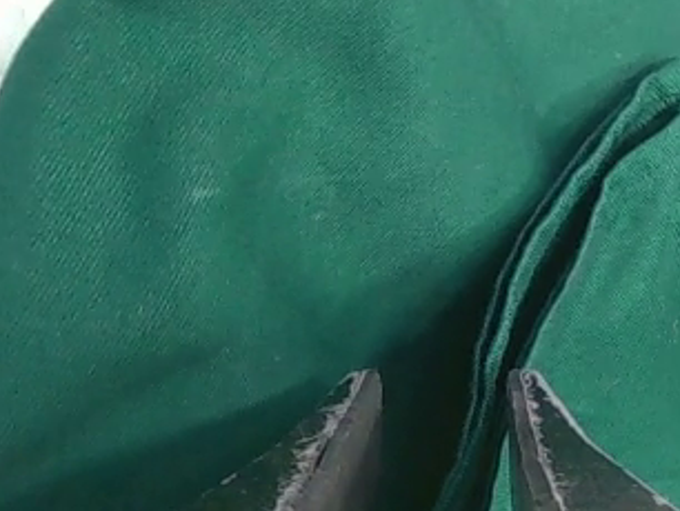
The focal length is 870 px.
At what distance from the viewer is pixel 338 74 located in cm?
14.7

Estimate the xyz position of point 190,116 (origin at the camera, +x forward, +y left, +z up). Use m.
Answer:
(0.134, 0.022, 0.021)

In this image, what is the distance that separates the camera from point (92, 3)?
12.5 centimetres

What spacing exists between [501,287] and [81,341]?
0.273 ft

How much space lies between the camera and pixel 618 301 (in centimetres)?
20.5

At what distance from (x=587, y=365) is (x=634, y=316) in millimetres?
19

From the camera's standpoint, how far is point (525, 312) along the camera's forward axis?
0.184m

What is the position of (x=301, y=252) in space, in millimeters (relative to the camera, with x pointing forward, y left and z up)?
(150, 6, 1)

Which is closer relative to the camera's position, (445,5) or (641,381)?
(445,5)

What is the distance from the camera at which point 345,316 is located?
158mm

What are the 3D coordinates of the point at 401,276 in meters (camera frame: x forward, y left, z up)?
(0.162, -0.012, -0.004)

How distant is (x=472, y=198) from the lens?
0.167m

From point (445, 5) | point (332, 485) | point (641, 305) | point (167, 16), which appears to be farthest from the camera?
point (641, 305)

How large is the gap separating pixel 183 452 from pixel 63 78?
57 mm

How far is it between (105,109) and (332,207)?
0.138ft

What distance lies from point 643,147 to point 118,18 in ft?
0.414

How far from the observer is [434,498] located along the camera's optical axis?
173 mm

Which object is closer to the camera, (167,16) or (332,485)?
(332,485)

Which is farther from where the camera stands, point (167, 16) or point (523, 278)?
point (523, 278)

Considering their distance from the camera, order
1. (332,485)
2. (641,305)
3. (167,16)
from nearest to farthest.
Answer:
(332,485) < (167,16) < (641,305)

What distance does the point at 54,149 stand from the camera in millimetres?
124

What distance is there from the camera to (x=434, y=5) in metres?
0.156

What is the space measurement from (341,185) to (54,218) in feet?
0.157
